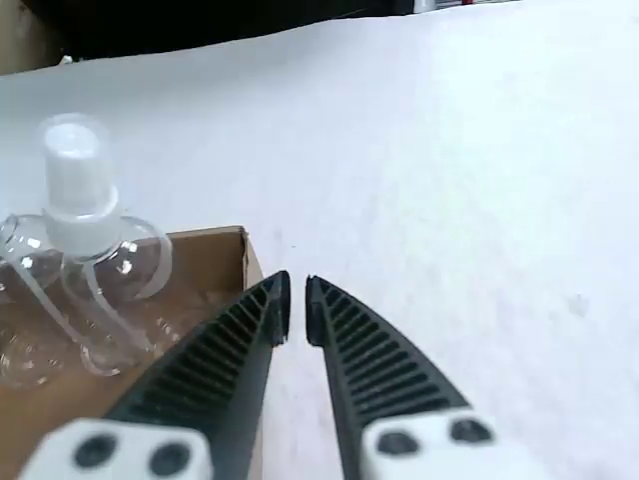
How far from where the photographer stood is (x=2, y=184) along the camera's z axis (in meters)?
0.377

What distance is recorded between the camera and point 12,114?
44.8 cm

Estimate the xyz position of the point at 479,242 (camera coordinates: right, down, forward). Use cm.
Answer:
(9.3, 0.1, 28.0)

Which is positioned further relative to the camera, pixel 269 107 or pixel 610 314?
pixel 269 107

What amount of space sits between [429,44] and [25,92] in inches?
16.52

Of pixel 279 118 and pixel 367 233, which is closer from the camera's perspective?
pixel 367 233

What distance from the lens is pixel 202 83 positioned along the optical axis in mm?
437

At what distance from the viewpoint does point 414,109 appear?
14.65 inches

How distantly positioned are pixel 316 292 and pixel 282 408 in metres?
0.120

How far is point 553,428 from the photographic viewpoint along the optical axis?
0.206 metres

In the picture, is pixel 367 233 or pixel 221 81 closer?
pixel 367 233

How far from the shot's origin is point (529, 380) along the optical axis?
222 millimetres

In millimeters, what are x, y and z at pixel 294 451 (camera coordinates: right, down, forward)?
(-17, 100, 215)

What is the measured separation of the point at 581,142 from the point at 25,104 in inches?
20.20

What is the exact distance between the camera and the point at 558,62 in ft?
1.278

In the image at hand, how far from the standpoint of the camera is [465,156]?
13.01 inches

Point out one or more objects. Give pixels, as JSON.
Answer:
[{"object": "topped bottle", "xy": [75, 199]}]

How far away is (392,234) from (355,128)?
0.380 ft
